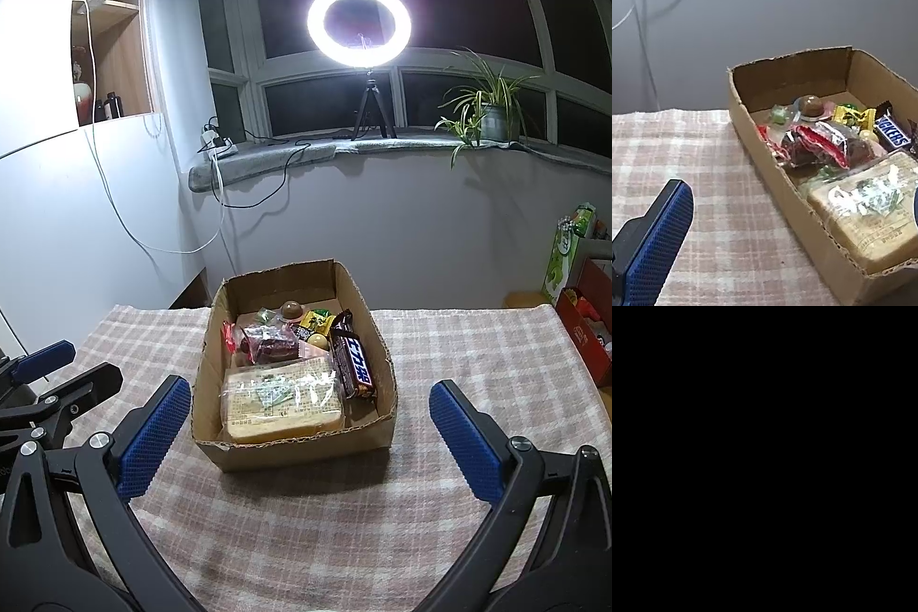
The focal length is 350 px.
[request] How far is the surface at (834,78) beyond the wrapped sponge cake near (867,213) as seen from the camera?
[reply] 167mm
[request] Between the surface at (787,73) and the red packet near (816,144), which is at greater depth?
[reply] The surface at (787,73)
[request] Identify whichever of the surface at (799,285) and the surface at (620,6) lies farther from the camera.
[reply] The surface at (620,6)
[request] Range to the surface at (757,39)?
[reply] 768mm
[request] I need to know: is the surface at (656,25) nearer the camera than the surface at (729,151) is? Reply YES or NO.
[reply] NO
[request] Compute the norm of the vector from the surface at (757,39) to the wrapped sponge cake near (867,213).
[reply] 608mm
